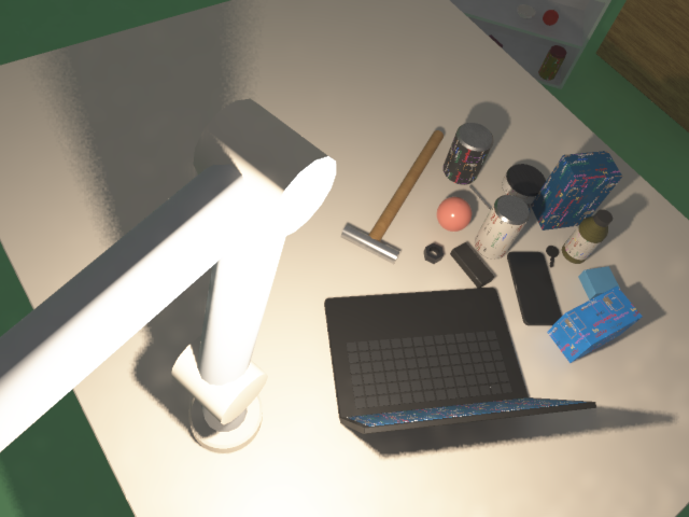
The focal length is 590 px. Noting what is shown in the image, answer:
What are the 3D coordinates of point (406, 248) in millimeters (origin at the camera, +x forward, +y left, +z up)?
(1108, -117, 19)

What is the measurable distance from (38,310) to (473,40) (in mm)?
1298

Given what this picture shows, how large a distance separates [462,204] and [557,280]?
0.766 ft

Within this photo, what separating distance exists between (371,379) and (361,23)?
0.913 m

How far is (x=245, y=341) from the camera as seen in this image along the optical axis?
2.138 feet

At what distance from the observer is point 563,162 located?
107.1 centimetres

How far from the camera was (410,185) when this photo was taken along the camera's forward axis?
1.160m

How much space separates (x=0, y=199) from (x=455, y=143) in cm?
83.2

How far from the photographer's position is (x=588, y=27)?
2402 millimetres

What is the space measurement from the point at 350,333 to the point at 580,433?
41.1cm

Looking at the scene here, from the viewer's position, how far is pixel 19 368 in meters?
0.417

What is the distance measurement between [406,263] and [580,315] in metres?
0.314

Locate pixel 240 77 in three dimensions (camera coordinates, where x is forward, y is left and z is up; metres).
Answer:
(1.293, 0.225, 0.394)

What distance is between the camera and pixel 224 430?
85.1 cm

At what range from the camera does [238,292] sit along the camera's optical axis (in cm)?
57.9

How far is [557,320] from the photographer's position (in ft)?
3.460

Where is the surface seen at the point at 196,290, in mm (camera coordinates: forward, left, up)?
(1010, 250, -54)

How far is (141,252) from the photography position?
0.445 metres
